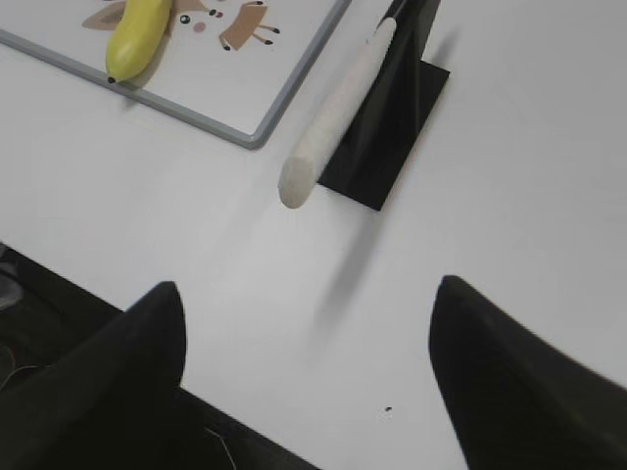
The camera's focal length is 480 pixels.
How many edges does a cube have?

A cube has 12 edges.

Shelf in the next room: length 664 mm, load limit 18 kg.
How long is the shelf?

The shelf is 664 mm long.

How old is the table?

The photo can't show how old the table is.

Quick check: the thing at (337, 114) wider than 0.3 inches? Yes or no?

yes

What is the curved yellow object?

It looks like a banana, possibly a toy one.

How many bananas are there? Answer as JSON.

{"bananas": 1}

